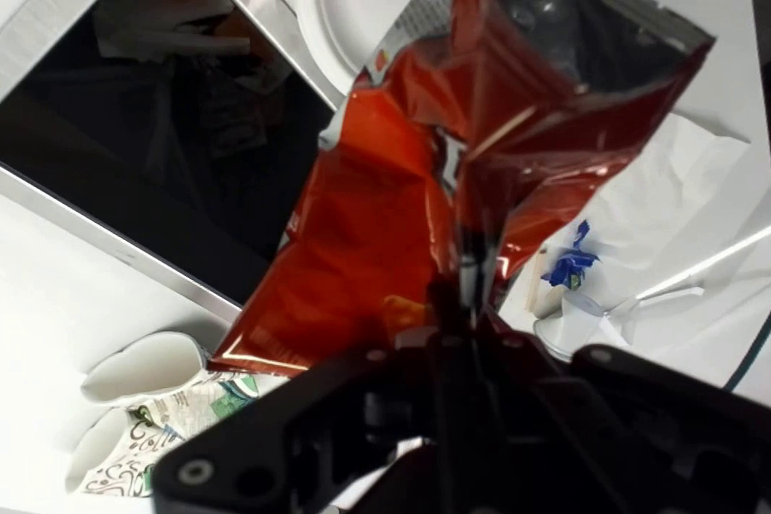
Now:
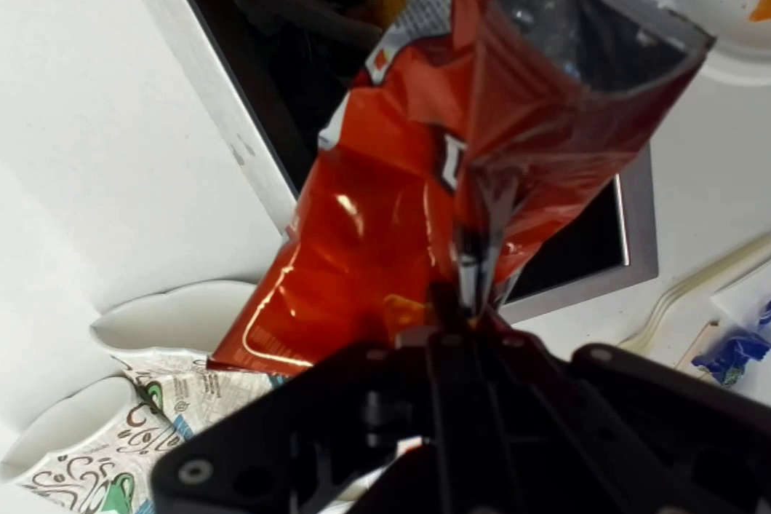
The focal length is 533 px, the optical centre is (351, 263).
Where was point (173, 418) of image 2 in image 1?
[163, 426]
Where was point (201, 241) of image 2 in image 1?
[129, 313]
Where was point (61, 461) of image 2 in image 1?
[100, 472]
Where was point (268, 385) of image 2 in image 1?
[220, 387]
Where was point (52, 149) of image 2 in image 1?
[0, 293]
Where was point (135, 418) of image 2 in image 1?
[136, 434]
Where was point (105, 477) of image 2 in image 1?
[137, 471]
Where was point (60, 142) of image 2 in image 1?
[3, 288]
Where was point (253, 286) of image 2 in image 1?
[178, 332]
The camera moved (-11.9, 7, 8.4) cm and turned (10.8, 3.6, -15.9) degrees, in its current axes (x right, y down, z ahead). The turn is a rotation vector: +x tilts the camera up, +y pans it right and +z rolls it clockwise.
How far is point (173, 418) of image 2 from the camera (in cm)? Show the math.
Same point in image 1: (163, 426)
Lens distortion: small
With the camera's turn undone = (163, 426) rotated by (-10.8, -3.6, 15.9) degrees = (53, 478)
Disparity in x = 53 - 173 = -120 px
Pixels from centre = 53 - 351 = -298 px
Depth = (focal length · move right - pixels from centre · move ahead) / disparity = (533 · (-11.9) - (-298) · 8.4) / (-120) = (-6342.7 - (-2503.2)) / (-120) = -3839.5 / (-120) = 32.0 cm
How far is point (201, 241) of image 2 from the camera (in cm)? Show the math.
Same point in image 1: (129, 313)
Lens distortion: small
With the camera's turn undone = (129, 313) rotated by (-10.8, -3.6, 15.9) degrees = (63, 347)
Disparity in x = 63 - 201 = -138 px
Pixels from centre = 63 - 351 = -288 px
Depth = (focal length · move right - pixels from centre · move ahead) / disparity = (533 · (-11.9) - (-288) · 8.4) / (-138) = (-6342.7 - (-2419.2)) / (-138) = -3923.5 / (-138) = 28.4 cm
